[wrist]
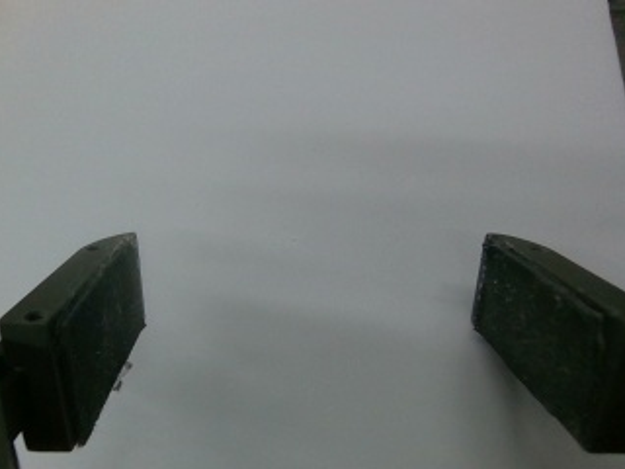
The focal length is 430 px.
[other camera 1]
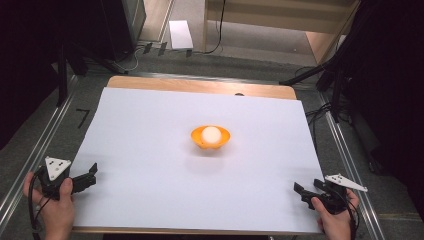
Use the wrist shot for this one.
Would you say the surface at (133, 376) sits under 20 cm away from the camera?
yep
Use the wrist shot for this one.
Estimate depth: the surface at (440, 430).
around 10.7 cm
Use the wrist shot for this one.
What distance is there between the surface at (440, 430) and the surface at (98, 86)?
around 18.0 cm
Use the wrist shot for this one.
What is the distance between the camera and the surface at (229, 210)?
around 14.2 cm
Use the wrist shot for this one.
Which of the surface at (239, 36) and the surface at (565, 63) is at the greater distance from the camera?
the surface at (239, 36)
